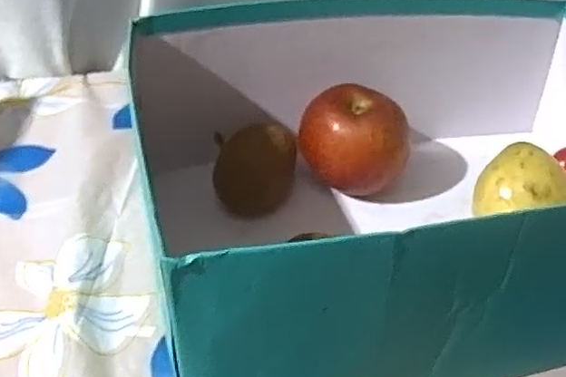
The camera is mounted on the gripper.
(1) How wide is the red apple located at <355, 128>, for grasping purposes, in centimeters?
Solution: 6.5 cm
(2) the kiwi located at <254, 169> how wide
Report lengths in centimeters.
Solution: 4.7 cm
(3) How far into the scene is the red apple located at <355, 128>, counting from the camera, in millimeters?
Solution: 371 mm
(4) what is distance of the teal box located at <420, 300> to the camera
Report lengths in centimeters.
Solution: 25.0 cm
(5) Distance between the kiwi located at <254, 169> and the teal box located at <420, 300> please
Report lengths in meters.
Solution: 0.163 m
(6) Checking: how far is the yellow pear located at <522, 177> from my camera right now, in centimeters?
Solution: 34.7 cm
